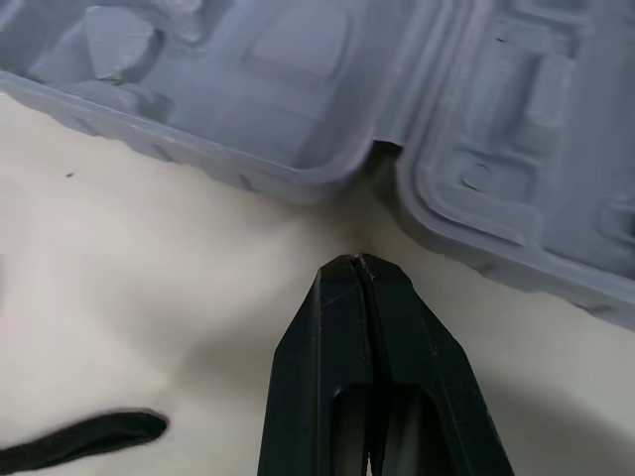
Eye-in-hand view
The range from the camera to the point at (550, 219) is 95mm.
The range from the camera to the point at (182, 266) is 107mm.
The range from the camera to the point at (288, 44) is 128mm.
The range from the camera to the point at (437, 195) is 88mm.
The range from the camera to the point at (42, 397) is 97mm.
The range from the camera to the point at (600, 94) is 104mm.
